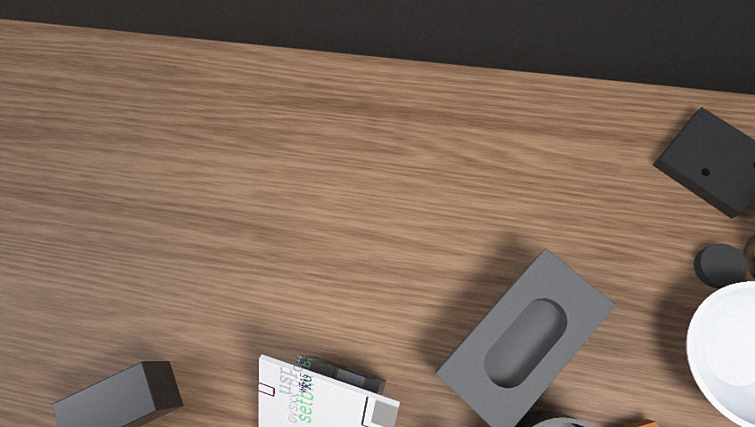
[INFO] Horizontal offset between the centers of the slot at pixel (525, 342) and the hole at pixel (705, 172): 225 mm
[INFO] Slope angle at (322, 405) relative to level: 48 degrees
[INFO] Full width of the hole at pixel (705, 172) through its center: 7 mm
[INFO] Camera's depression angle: 73 degrees
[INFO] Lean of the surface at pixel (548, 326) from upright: 90 degrees
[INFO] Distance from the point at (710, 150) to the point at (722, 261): 99 mm
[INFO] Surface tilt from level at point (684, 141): 0 degrees
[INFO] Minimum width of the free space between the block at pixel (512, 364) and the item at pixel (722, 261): 94 mm
